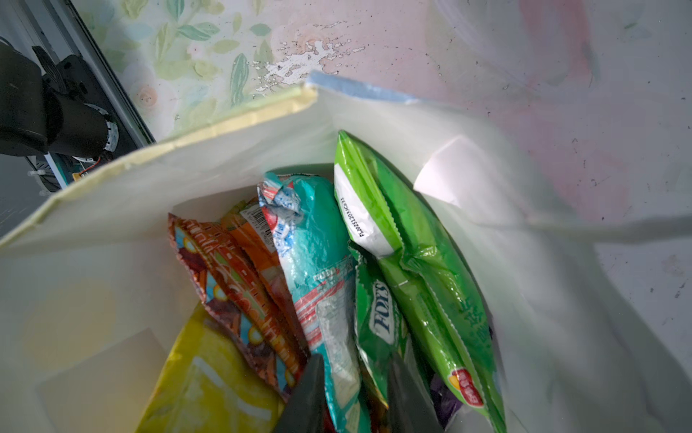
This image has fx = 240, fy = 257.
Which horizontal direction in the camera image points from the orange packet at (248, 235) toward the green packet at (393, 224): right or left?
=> Right.
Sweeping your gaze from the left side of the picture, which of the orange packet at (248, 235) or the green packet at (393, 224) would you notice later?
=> The green packet.
